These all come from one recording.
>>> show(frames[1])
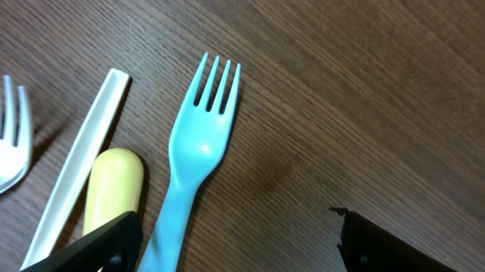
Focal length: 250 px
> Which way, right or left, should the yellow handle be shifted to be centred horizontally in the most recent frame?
right
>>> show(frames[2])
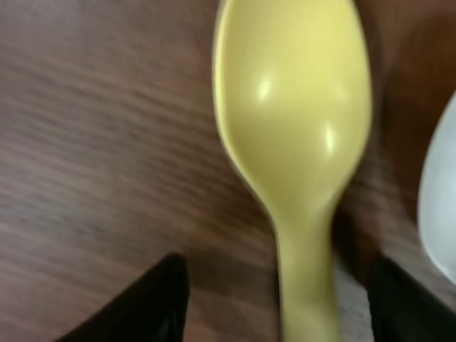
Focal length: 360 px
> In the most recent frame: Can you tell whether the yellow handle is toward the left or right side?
right
